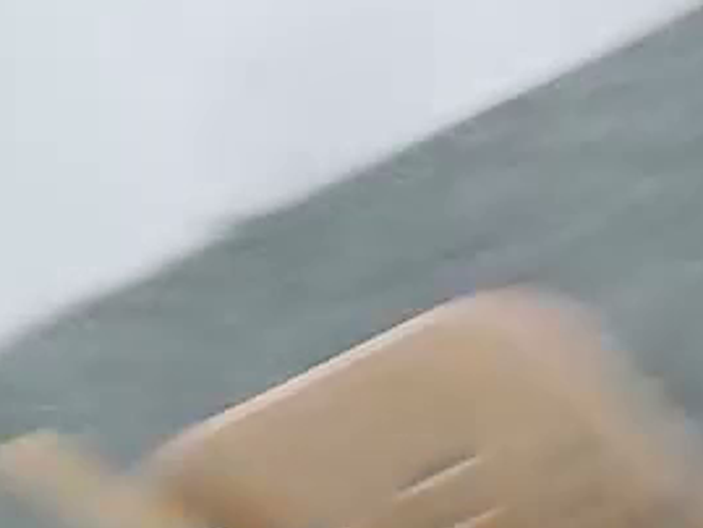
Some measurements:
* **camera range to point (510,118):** 45 centimeters.
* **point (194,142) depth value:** 45 centimeters.
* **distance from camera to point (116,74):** 43 centimeters.
